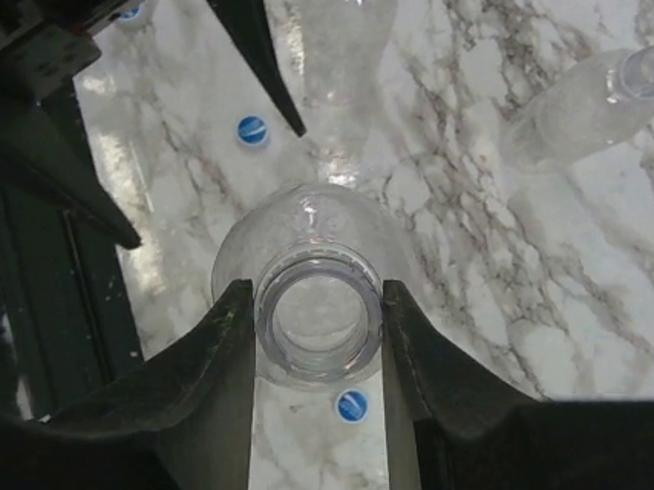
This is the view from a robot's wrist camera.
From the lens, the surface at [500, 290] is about 52.8 cm away.
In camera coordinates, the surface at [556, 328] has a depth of 52.7 cm.
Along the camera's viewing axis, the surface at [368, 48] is 40.5 cm out.
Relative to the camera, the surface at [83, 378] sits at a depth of 51.2 cm.
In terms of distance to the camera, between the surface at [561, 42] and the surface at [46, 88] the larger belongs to the surface at [561, 42].
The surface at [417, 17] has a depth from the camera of 54.4 cm.
